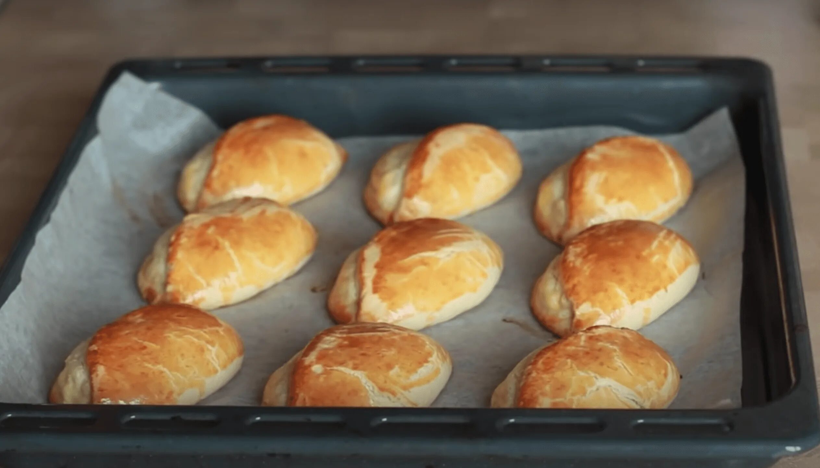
- camera range to the baked pastry seen at column 152, row 360 (centimeters): 80.5
- the tray handle slot seen at column 549, row 425 observed depth (centimeters): 70.3
- point column 145, row 324 z-depth (centimeters): 82.5
- camera range to point column 365, row 67 (centimeters): 100.2
